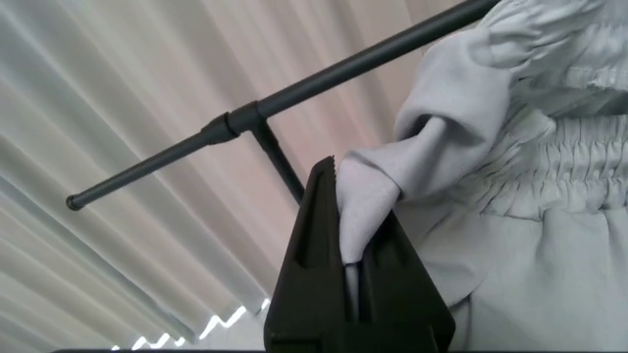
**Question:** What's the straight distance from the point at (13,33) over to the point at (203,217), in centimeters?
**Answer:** Roughly 87.8 cm in a straight line.

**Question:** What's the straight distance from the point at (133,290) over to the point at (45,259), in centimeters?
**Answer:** Roughly 44.1 cm in a straight line.

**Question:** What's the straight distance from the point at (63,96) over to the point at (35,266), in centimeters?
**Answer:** Roughly 97.7 cm in a straight line.

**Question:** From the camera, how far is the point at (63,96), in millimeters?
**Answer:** 1083 mm, roughly.

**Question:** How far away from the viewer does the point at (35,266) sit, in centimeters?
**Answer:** That's 152.8 cm.

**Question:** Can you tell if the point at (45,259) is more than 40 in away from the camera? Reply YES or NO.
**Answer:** YES

